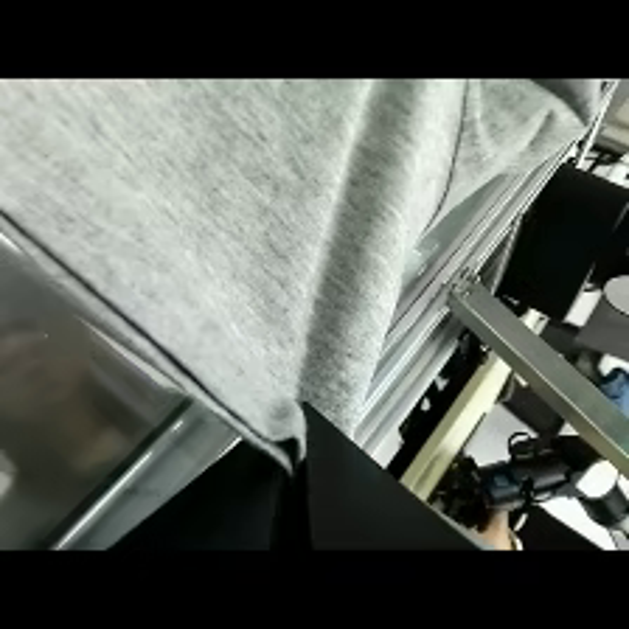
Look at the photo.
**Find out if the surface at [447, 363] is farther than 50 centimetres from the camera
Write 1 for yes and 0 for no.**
1

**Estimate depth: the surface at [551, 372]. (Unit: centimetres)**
47.7 centimetres.

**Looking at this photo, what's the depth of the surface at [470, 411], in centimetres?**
90.1 centimetres.

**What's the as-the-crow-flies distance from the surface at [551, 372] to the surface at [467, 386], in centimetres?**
37.3 centimetres.

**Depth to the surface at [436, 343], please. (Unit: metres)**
0.630 metres.

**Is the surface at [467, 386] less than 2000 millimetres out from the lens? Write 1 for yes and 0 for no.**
1

